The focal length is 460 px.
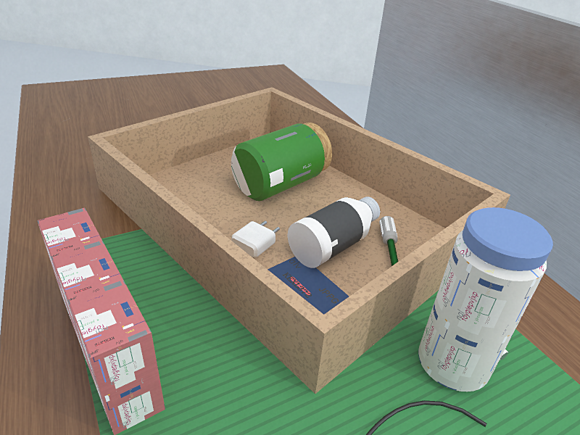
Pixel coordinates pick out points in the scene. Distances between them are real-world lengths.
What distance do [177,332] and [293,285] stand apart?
12.4cm

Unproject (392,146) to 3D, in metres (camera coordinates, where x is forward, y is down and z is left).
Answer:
(0.589, -0.092, -0.132)

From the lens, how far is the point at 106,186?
0.581 m

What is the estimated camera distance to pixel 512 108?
0.826 m

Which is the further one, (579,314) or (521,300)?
(579,314)

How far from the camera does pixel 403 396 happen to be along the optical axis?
0.380m

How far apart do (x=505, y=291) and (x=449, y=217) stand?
25.8cm

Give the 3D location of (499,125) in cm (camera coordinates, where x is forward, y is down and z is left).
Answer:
(86.0, -17.3, -39.3)

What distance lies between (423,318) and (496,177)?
54.5 centimetres

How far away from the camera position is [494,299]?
0.319 m

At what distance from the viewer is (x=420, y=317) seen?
0.453 metres

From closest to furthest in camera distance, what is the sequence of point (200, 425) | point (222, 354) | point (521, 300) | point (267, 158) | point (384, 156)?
1. point (521, 300)
2. point (200, 425)
3. point (222, 354)
4. point (267, 158)
5. point (384, 156)

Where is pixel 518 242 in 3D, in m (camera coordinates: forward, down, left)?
(0.309, 0.017, -0.154)

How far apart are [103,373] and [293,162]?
1.137ft

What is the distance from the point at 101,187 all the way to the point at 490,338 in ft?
1.601

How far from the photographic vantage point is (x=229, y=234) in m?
0.537

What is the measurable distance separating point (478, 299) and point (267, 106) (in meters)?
0.497

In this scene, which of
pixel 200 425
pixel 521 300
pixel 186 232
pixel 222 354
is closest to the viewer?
pixel 521 300

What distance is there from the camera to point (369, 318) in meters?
0.383

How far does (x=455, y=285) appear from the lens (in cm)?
33.8

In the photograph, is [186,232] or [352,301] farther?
[186,232]

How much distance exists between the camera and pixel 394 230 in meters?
0.533
